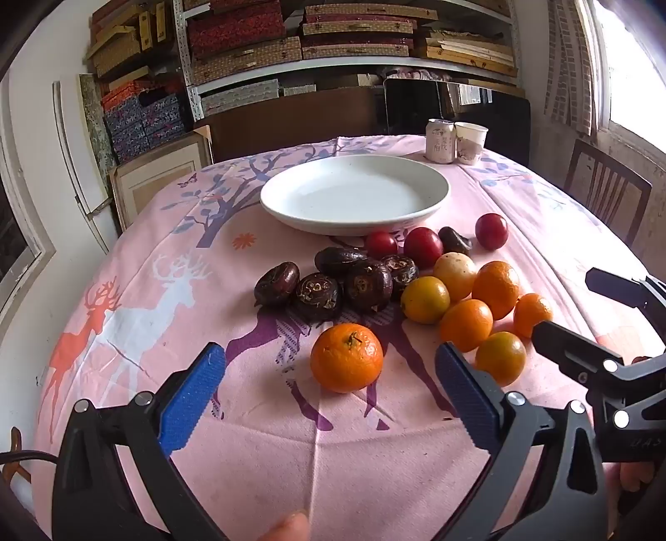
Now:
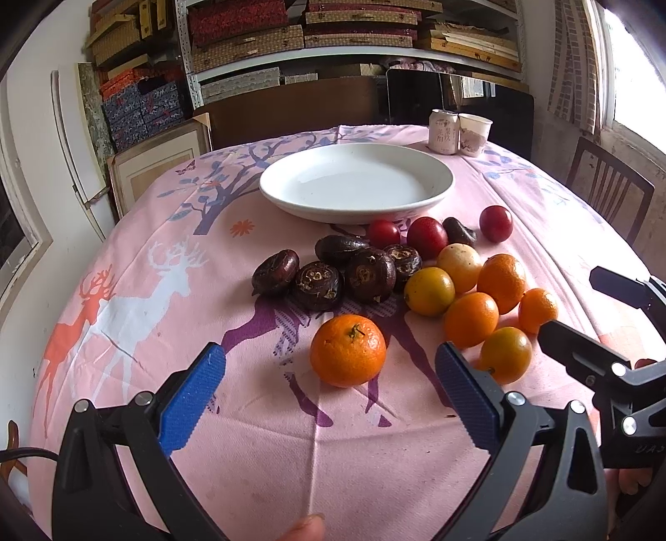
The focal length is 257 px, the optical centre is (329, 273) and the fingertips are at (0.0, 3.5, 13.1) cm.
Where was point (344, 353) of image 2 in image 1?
[342, 359]
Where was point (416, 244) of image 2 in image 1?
[413, 253]
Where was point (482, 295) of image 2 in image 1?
[476, 302]
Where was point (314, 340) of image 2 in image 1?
[314, 348]
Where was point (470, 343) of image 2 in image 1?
[465, 349]
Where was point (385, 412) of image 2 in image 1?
[383, 416]
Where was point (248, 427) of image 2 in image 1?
[252, 432]
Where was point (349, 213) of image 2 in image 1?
[347, 225]
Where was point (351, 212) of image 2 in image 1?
[349, 224]
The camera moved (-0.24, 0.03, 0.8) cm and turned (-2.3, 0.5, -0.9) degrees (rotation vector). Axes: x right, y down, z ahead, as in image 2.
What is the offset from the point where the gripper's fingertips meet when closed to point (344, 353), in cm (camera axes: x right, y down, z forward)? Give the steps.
Match in image 1: (342, 359)
Lens distortion: small
With the camera's turn undone = (342, 359) rotated by (2.3, -0.5, 0.9) degrees = (338, 348)
Shift in x = 338 - 344 = -6 px, too small to triangulate
Depth ~ 13.3 cm
Right of the camera ~ 0.8 cm
Down from the camera ~ 4.3 cm
Offset = (right, down, depth) - fingertips = (0.8, 4.3, 13.3) - (0.0, 3.5, 13.1) = (0.8, 0.8, 0.2) cm
Is that point where the fingertips would close? yes
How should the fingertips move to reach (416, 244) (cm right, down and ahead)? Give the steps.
Match in image 1: (413, 253)
Lens distortion: small
With the camera's turn undone = (413, 253) rotated by (2.3, -0.5, 0.9) degrees = (411, 244)
Shift in x = 411 - 416 = -5 px, too small to triangulate
Depth ~ 21.6 cm
Right of the camera ~ 7.7 cm
Down from the camera ~ -2.6 cm
Offset = (right, down, depth) - fingertips = (7.7, -2.6, 21.6) - (0.0, 3.5, 13.1) = (7.7, -6.1, 8.5) cm
Is that point where the fingertips would close? no
